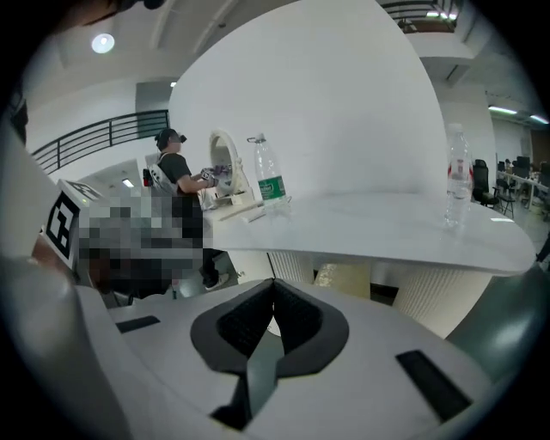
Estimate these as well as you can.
* **camera-to-point 315,144 distance:** 67.6 cm
* **greater camera distance (point 289,138, point 196,137):** point 196,137
* **depth to point 331,214:** 42.4 cm
* **point 395,196 distance from viewpoint:** 42.5 cm
